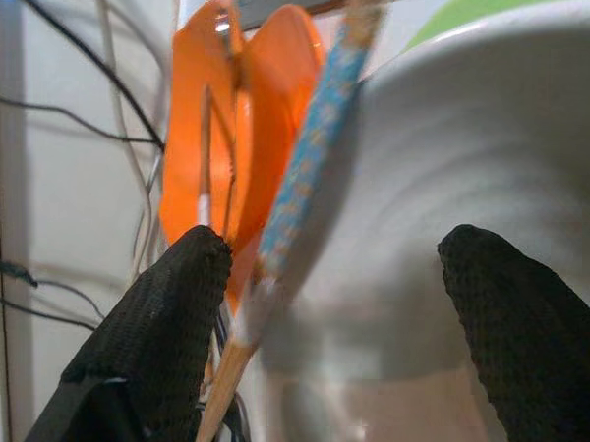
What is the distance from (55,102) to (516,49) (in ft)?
1.46

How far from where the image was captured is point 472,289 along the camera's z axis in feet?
0.28

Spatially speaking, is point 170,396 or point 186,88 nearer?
point 170,396

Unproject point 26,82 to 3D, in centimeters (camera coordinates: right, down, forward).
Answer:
(-26.3, -13.5, 39.1)

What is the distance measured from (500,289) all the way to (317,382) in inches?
3.46

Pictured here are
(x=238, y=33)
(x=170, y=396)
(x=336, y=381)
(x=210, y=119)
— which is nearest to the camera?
(x=170, y=396)

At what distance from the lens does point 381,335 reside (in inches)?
5.59

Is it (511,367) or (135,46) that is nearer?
(511,367)

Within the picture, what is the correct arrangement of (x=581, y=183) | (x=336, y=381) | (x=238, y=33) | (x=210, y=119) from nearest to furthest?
(x=581, y=183) < (x=336, y=381) < (x=238, y=33) < (x=210, y=119)

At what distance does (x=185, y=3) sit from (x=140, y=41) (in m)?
0.06

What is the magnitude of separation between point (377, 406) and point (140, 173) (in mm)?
387

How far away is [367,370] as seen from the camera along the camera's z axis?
0.14m

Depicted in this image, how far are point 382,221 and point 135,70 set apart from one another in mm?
402

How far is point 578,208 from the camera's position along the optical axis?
0.311ft

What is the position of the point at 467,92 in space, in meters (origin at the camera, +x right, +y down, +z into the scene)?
(0.038, -0.028, 0.086)

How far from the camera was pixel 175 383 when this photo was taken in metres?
0.07

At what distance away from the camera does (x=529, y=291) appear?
0.235 ft

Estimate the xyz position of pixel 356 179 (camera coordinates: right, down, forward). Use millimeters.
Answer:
(16, -11, 104)

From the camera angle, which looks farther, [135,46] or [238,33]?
[135,46]

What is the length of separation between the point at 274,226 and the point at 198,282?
26 mm

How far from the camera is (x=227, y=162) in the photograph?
1.001 feet

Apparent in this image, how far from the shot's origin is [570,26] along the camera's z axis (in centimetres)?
7.1

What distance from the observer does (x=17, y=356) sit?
474 millimetres
